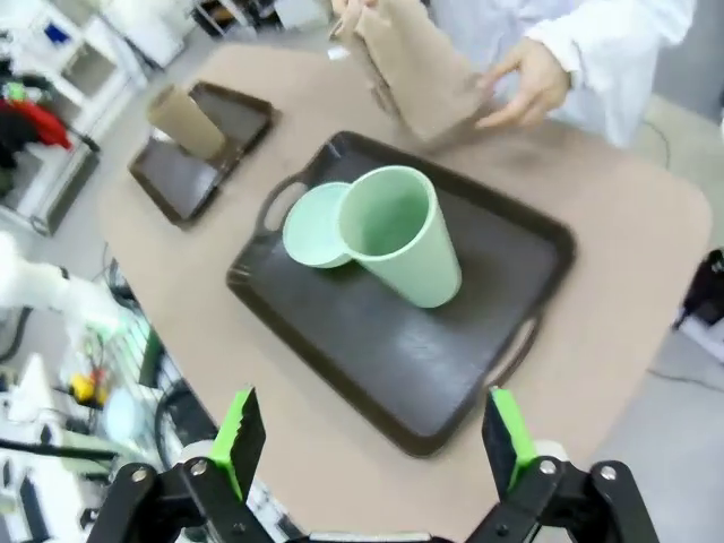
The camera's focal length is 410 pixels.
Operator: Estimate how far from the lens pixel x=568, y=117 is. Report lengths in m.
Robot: ~0.48 meters
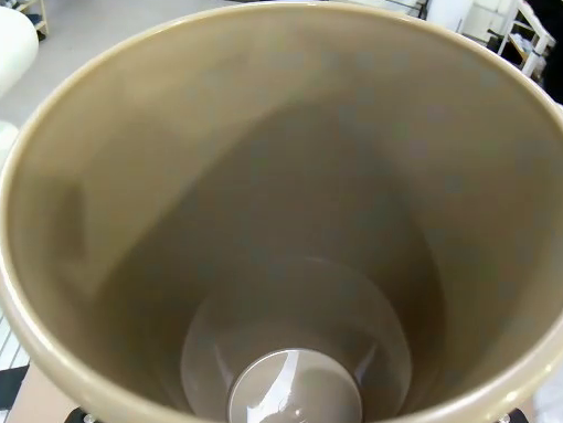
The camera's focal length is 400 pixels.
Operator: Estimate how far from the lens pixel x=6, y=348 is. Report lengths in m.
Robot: ~0.50 meters
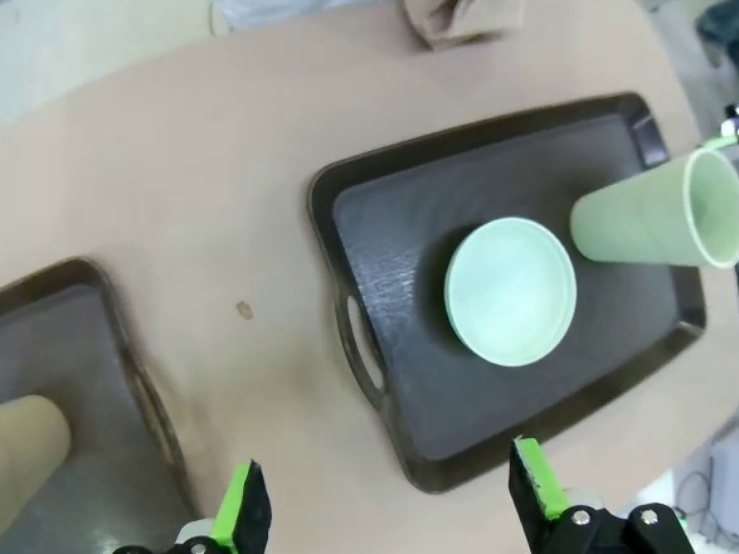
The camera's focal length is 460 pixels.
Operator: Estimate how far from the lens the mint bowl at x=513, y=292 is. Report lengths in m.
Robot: ~0.39 meters
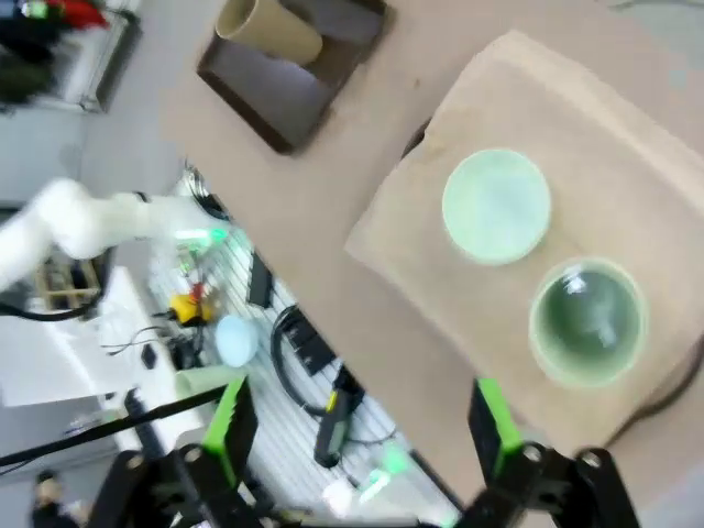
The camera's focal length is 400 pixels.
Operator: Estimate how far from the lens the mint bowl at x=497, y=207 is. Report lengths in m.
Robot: ~0.40 meters
